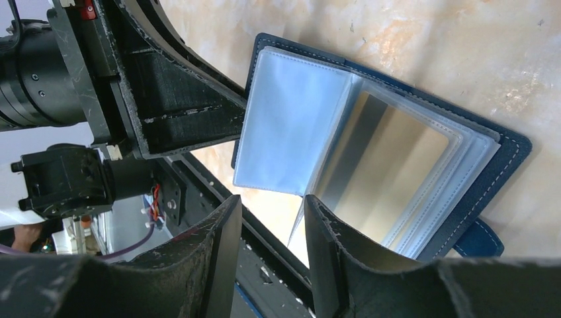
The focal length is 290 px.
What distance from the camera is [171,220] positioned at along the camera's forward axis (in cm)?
41.5

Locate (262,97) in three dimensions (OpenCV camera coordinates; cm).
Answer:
(-1.1, -3.8, 17.3)

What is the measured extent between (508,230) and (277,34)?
0.609 feet

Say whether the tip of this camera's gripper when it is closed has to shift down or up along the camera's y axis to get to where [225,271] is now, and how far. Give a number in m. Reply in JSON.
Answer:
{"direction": "down", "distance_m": 0.017}

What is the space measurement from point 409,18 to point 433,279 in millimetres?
150

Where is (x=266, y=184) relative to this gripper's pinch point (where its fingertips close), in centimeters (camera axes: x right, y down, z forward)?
(-0.6, -0.4, 5.5)

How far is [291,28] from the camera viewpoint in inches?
8.00

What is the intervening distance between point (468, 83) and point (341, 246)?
0.346 feet

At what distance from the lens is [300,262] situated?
0.243m

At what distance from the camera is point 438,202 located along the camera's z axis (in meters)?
0.149

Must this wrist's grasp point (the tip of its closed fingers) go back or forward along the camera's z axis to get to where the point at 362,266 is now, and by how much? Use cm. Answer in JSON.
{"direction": "back", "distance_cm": 9.1}

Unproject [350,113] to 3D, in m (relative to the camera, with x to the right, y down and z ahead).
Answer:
(0.042, -0.029, 0.174)

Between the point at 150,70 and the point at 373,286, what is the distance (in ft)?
0.540

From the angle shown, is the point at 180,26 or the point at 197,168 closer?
the point at 180,26

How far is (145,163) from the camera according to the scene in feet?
1.357

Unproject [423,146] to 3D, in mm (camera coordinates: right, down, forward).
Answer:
(75, -8, 150)

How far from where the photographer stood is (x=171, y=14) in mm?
328

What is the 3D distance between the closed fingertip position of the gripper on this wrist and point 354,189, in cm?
6.2

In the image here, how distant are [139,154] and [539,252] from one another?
8.25 inches

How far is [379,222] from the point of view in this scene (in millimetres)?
177

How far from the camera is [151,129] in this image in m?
0.173

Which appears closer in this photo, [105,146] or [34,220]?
[105,146]

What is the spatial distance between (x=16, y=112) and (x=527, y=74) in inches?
10.38

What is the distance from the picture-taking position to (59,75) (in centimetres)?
15.9

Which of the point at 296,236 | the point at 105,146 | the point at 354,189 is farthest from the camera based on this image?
the point at 296,236

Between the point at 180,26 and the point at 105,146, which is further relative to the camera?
the point at 180,26

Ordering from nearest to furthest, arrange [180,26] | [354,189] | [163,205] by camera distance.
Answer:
[354,189], [180,26], [163,205]
